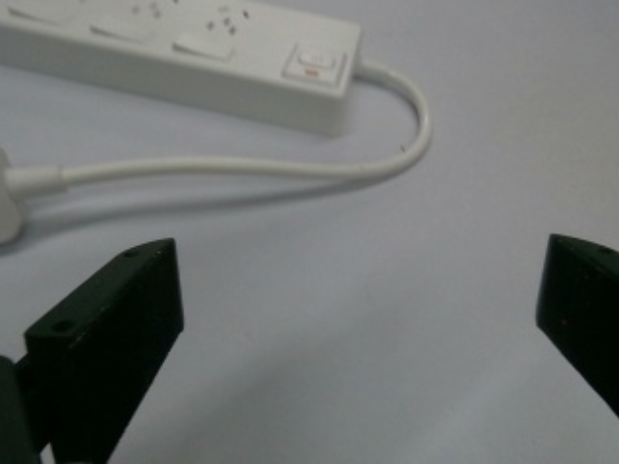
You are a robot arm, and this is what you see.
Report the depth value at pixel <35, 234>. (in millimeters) 160 millimeters
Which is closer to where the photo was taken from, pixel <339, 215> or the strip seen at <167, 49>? pixel <339, 215>
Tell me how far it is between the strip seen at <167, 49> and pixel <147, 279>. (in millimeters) 169 millimeters
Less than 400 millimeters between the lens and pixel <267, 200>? yes
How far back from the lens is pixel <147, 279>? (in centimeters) 8 centimeters
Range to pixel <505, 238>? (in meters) 0.19 meters
